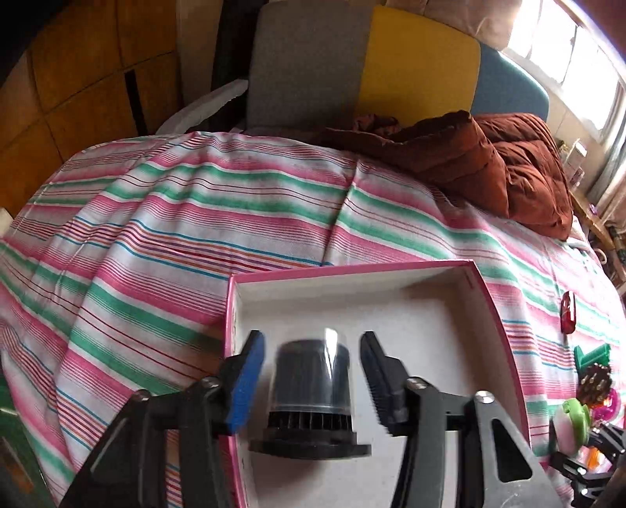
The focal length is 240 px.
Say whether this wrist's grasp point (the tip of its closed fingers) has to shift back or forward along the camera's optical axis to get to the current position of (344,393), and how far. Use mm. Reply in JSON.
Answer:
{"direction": "back", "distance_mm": 30}

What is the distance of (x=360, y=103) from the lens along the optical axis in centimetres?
62.3

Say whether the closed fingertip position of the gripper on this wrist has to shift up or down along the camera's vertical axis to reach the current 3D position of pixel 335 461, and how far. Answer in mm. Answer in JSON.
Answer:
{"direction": "down", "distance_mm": 78}

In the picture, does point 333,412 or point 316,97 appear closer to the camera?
point 333,412

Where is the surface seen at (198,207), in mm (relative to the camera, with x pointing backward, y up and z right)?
(-218, 67, -114)

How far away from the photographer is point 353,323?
16.2 cm

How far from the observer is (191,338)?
150 millimetres

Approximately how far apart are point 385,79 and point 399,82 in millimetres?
45

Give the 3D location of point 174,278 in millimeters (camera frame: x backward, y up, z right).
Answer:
(-175, -4, -112)

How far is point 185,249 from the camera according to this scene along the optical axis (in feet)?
0.623

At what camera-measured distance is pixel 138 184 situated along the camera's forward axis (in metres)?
0.237

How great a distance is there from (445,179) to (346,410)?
0.286 metres

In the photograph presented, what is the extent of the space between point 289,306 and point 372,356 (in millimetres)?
82

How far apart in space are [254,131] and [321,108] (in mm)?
247

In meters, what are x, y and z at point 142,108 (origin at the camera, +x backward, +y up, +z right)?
(-0.617, 0.668, -0.684)

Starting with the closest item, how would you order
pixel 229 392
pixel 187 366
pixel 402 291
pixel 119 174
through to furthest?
pixel 229 392, pixel 187 366, pixel 402 291, pixel 119 174

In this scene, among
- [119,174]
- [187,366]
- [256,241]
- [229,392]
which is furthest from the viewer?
[119,174]

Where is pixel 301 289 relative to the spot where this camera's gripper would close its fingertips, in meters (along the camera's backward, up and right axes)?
(-0.027, 0.024, -0.006)

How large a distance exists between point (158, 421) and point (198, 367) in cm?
9.1

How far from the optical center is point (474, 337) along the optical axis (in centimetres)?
15.9

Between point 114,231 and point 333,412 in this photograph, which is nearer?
point 333,412

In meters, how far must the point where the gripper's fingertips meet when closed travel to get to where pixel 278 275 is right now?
0.043

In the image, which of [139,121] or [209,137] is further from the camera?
[139,121]

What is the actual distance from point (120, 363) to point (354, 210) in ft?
0.801

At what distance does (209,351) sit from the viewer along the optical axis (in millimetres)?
147

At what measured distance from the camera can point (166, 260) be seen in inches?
7.20

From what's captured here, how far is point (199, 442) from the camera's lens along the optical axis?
1.83 inches
